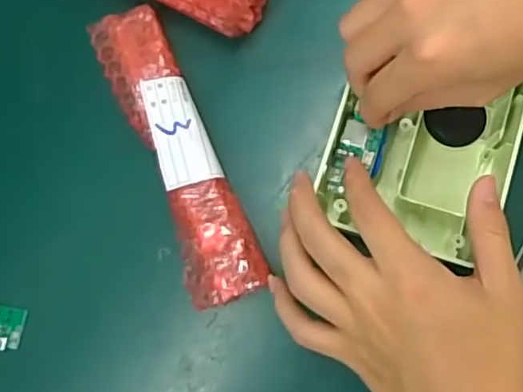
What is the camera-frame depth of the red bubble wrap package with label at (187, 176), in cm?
37.5
